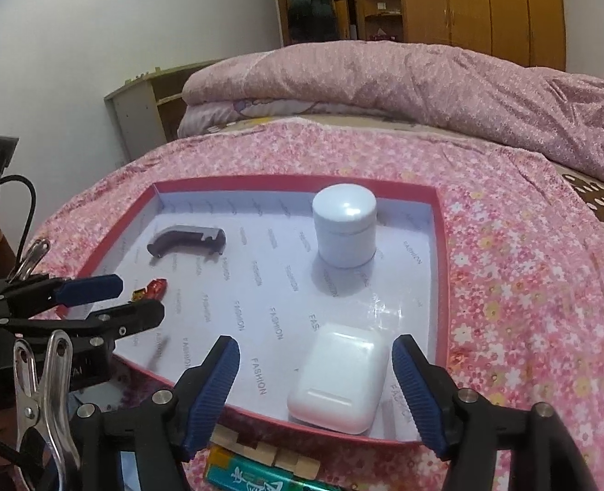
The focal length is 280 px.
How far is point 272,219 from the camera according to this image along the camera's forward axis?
0.24 meters

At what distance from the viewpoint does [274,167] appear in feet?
1.13

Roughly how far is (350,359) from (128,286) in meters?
0.20

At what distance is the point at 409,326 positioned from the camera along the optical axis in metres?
0.15

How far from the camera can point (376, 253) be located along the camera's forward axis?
0.20 m

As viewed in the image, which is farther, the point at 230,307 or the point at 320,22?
the point at 320,22

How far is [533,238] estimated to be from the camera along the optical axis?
0.17 m

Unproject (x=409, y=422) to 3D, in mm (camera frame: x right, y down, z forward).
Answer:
(53, 88, 115)

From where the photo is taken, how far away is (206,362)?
93 millimetres

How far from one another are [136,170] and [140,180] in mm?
67

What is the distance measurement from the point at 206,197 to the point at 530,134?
0.58 metres

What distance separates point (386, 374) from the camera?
0.450ft

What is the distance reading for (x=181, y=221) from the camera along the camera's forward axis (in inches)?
10.52

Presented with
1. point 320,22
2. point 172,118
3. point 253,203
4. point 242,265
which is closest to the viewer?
point 242,265

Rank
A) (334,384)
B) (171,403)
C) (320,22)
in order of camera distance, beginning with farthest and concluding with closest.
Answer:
(320,22) > (334,384) > (171,403)

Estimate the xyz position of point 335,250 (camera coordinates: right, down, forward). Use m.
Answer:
(0.021, 0.003, 0.182)

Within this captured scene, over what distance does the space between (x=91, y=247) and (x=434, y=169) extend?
43.3 centimetres

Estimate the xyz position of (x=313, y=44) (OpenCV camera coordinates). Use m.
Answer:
(0.025, -0.603, 0.696)

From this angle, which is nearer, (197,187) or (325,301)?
(325,301)

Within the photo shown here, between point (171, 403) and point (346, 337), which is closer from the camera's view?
point (171, 403)

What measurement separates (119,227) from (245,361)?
0.19m

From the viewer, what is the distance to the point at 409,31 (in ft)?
6.26

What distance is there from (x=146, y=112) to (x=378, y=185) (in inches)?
58.50
